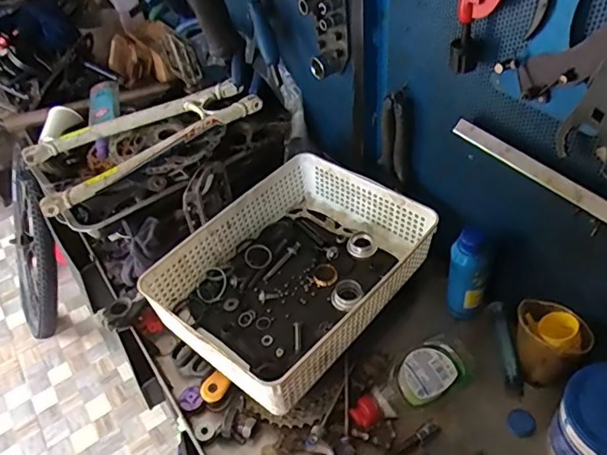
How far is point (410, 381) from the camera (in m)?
0.601
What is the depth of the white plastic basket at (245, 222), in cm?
69.4
